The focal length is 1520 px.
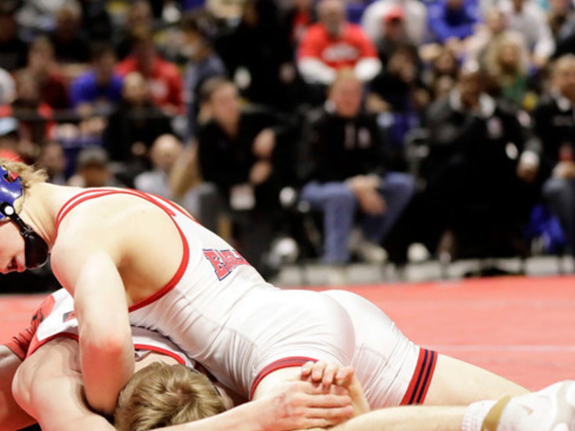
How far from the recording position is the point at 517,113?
1125cm

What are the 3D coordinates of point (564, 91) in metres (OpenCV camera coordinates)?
(2.03, -0.92, 11.35)

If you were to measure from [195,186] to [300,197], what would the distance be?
2.55 ft

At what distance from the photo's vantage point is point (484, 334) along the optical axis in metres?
7.18

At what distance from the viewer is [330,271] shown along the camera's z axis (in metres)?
10.5

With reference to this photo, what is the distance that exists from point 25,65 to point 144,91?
1536 mm

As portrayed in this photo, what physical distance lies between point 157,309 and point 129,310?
88 mm

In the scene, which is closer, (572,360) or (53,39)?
(572,360)

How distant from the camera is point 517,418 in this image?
3.40 m

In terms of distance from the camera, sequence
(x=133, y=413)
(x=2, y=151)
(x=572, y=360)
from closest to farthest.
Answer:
(x=133, y=413) → (x=572, y=360) → (x=2, y=151)

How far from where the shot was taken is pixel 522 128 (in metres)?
11.1

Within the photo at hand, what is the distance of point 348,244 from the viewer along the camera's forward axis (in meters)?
10.8

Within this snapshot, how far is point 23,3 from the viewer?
1341 cm

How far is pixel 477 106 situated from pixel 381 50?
2049 mm

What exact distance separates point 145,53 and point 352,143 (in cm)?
209

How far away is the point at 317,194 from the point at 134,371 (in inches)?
269

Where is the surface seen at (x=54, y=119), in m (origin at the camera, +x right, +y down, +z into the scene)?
(-1.68, -0.69, 10.83)

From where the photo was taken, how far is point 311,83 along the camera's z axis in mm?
11824

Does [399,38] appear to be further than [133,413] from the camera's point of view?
Yes

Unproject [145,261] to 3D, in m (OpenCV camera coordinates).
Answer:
(-0.36, 0.12, 3.84)

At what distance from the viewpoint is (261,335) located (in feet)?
12.6

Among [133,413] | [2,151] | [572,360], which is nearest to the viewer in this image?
[133,413]

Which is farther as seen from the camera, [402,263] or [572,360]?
[402,263]
